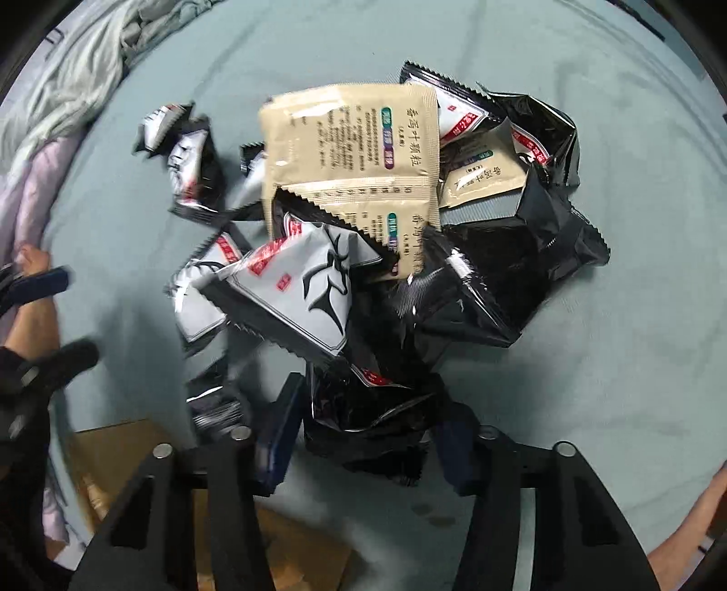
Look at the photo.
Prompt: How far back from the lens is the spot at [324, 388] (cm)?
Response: 9.0 cm.

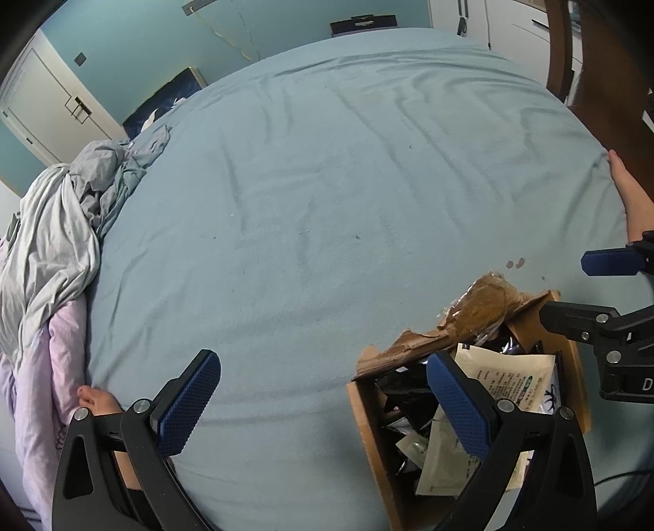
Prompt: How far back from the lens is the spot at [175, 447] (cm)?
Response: 5.9 cm.

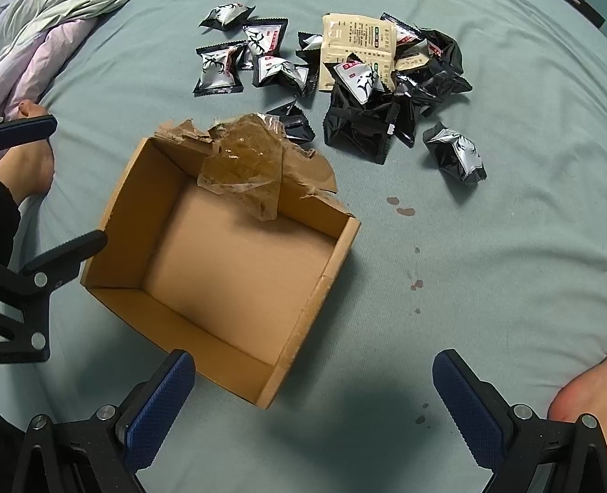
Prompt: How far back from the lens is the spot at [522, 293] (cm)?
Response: 19.1 cm.

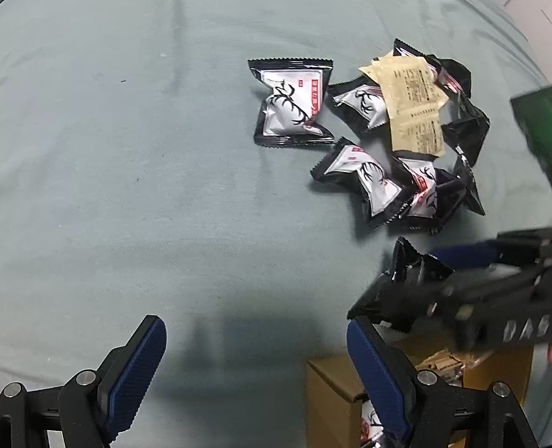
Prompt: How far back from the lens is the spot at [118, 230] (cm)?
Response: 17.4 cm.

